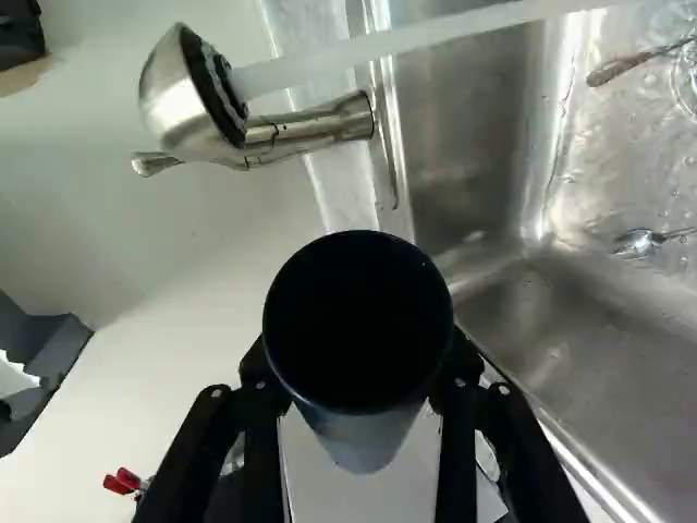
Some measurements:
Camera-to-spoon at [643, 242] range?

About 0.292 m

Camera distance of point [58, 304]?

About 0.390 m

What distance is point [565, 44] from the camera at?

About 0.280 m

What is the distance between the camera and point [112, 404]?

About 0.501 m

0.2 m — is point [620, 245] closer than that to the camera?

No

